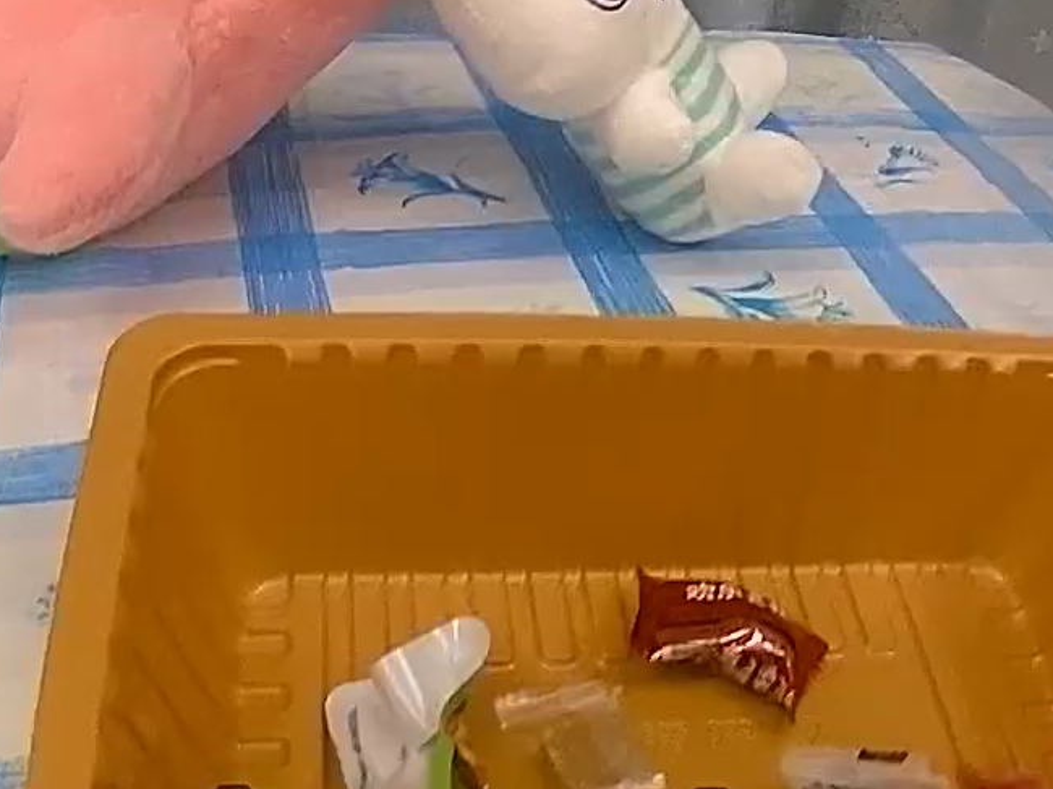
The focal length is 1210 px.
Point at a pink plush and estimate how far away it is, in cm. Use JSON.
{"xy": [156, 46], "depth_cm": 35.8}
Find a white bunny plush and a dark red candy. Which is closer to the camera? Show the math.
White bunny plush: at (626, 29), depth ≈ 38.3 cm
Dark red candy: at (731, 637), depth ≈ 29.0 cm
Comparison: 29.0 < 38.3
Answer: dark red candy
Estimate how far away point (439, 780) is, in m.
0.242
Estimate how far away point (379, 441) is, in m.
0.296
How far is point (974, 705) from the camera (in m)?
0.300
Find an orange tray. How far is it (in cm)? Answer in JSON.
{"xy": [609, 378], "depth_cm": 29.2}
